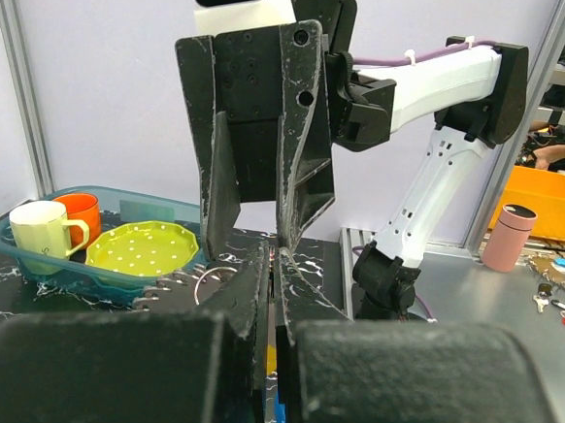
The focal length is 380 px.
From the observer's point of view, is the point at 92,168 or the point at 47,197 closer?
the point at 47,197

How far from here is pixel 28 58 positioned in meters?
0.786

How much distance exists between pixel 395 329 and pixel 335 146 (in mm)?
809

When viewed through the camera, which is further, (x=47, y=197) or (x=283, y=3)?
(x=47, y=197)

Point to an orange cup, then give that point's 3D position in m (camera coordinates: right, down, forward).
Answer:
[83, 210], at (-0.383, -0.003, 0.723)

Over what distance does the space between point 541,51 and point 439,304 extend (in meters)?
0.507

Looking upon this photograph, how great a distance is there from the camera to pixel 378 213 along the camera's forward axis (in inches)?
34.91

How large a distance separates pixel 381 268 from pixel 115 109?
654 mm

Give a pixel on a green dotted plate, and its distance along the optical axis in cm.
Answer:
[143,248], 71.1 cm

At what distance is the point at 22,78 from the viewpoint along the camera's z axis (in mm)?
787

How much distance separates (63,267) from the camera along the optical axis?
569 millimetres

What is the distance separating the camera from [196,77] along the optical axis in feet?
0.666

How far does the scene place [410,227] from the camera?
0.530m

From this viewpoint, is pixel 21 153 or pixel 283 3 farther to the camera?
pixel 21 153

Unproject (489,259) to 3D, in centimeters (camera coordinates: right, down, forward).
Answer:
(44.9, 10.4, 81.8)

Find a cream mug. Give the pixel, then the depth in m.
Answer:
[40,229], 0.601 m

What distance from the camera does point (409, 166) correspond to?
82.7cm

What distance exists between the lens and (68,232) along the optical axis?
2.125ft

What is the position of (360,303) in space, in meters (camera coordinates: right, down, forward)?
(0.139, 0.163, 0.674)

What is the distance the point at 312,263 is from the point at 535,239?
0.607 m
